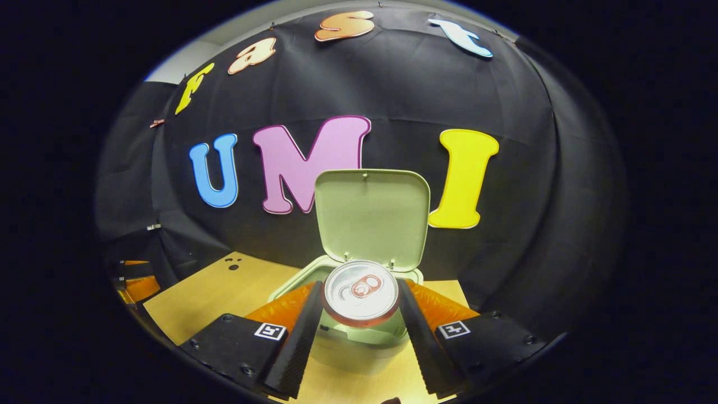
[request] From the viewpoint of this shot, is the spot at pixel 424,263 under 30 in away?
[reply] yes
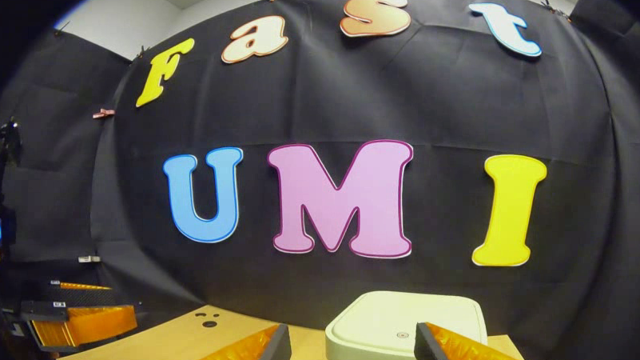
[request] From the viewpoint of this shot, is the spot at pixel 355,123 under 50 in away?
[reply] yes
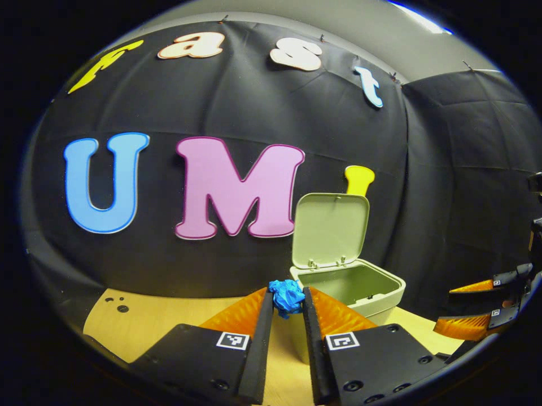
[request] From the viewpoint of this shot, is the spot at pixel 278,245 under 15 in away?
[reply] no
